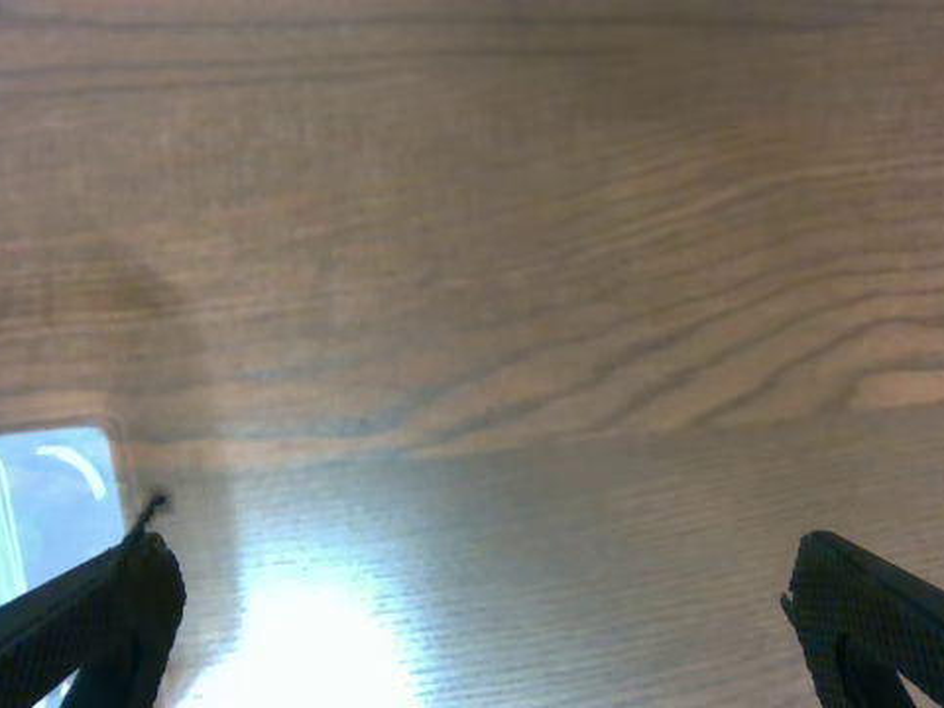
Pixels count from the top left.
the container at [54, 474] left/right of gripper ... left
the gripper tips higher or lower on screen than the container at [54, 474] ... lower
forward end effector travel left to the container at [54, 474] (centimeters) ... 19.0
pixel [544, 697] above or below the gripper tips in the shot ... below
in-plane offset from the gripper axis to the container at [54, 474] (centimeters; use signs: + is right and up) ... -21.5, -11.7
